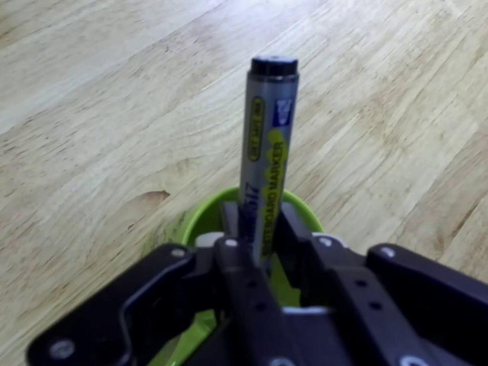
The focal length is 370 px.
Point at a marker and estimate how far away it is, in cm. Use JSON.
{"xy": [272, 80], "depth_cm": 12.7}
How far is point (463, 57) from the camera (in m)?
0.42
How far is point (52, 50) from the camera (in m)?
0.27
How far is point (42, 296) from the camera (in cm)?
23.5
